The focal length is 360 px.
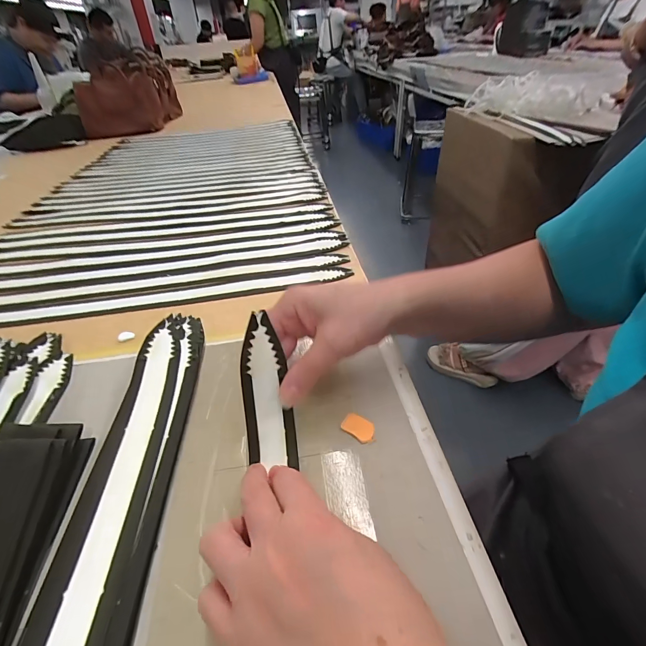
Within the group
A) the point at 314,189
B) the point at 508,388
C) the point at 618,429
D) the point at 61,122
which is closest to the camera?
the point at 618,429

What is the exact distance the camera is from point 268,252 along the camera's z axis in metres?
0.502

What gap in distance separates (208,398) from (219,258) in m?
0.248

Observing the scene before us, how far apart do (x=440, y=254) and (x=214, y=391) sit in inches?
64.50

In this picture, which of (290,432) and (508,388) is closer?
(290,432)

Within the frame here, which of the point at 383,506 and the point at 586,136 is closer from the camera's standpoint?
the point at 383,506

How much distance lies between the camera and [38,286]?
0.467m

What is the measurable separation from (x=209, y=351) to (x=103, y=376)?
101mm

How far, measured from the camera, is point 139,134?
1255 mm

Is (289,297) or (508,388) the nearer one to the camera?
(289,297)

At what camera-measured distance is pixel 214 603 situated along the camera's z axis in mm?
175

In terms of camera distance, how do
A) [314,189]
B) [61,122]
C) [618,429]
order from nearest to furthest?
[618,429] → [314,189] → [61,122]

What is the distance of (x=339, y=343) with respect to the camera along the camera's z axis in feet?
0.862

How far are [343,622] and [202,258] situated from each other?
0.444 meters

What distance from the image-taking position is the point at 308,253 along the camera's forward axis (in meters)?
0.500

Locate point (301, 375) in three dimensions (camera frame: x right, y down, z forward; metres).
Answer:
(-0.016, 0.039, 0.265)

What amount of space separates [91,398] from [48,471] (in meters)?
0.089

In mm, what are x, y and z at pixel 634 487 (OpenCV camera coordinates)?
(153, 81, 175)

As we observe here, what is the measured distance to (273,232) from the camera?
56.4 cm

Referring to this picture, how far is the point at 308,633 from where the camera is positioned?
0.489 ft

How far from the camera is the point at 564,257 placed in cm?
30.2

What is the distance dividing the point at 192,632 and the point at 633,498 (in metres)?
0.237

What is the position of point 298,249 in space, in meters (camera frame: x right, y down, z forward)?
(-0.035, -0.104, 0.506)
